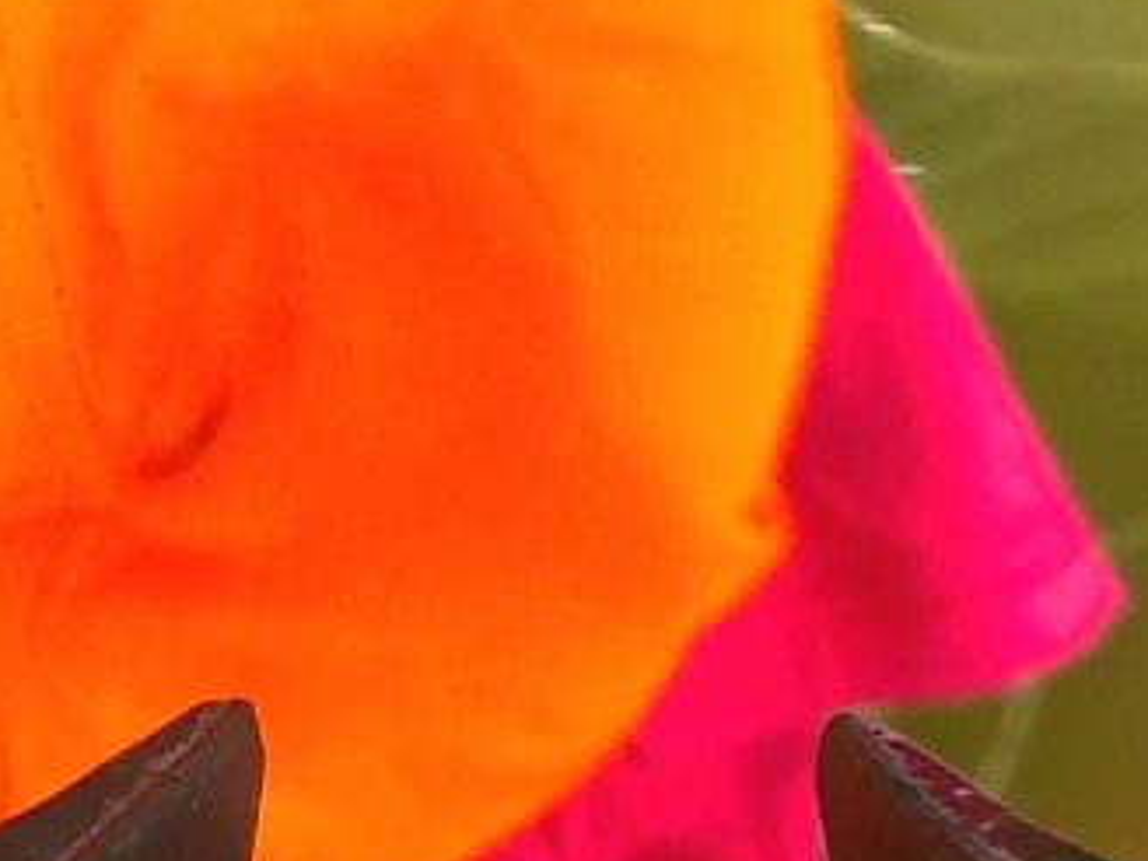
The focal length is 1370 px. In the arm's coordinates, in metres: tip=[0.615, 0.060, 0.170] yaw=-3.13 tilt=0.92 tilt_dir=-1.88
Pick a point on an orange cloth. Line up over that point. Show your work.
Orange cloth: pixel (309, 243)
Where the gripper would land: (423, 716)
Gap right in the picture ≈ -0.019 m
Gap up in the picture ≈ 0.061 m
Picture right, in the arm's axes = (cos(yaw), sin(yaw)) = (cos(-3.13), sin(-3.13)) = (-1.000, -0.012)
Picture up, in the arm's axes = (-sin(yaw), cos(yaw)) = (0.012, -1.000)
Move = gap right × picture right + gap up × picture up = -0.019 × (-1.000, -0.012) + 0.061 × (0.012, -1.000) = (0.020, -0.061) m
New position = tip + move = (0.615, 0.060) + (0.020, -0.061) = (0.635, -0.001) m
Length of the move = √(0.020² + (-0.061)²) = 0.064 m
Lined up before the move (within 0.02 m)? 0.064 ≥ 0.02, so no
